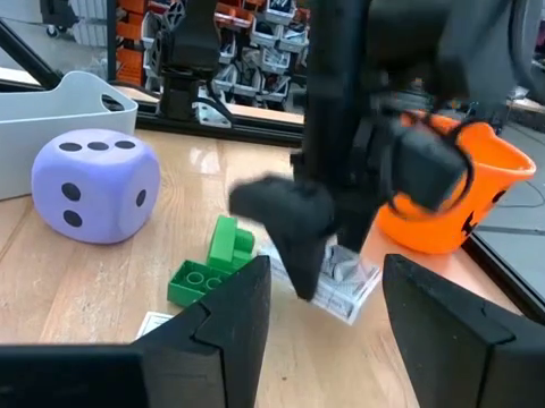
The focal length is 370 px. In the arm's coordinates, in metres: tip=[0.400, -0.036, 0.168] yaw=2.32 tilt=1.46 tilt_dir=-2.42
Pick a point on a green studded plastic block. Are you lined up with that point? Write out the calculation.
Green studded plastic block: at (210, 270)
Where the gripper would land if it went straight down: below the picture
Gap right in the picture ≈ -0.049 m
Gap up in the picture ≈ 0.154 m
Picture right, in the arm's axes = (cos(yaw), sin(yaw)) = (cos(2.32), sin(2.32)) = (-0.681, 0.732)
Picture up, in the arm's axes = (-sin(yaw), cos(yaw)) = (-0.732, -0.681)
Move = gap right * picture right + gap up * picture up = -0.049 * (-0.681, 0.732) + 0.154 * (-0.732, -0.681) = (-0.079, -0.141) m
Target = tip + move = (0.400, -0.036) + (-0.079, -0.141) = (0.321, -0.177) m
Length of the move = sqrt((-0.079)^2 + (-0.141)^2) = 0.162 m
Lined up (within 0.02 m)? 0.162 >= 0.02, so no
